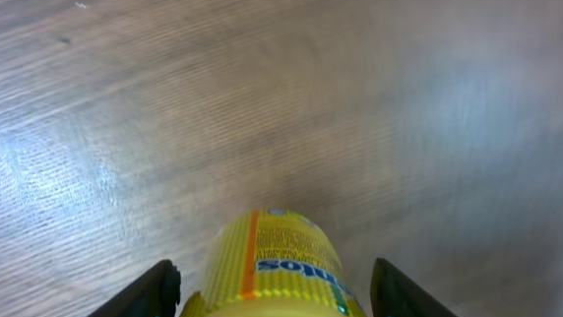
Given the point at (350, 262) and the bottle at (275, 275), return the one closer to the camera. The bottle at (275, 275).
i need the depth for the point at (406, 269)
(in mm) 191 mm.
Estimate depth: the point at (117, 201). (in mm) 168 mm.
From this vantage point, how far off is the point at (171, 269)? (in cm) 9 cm.
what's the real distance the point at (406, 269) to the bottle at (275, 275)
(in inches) 6 in.
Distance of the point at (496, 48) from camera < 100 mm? No.
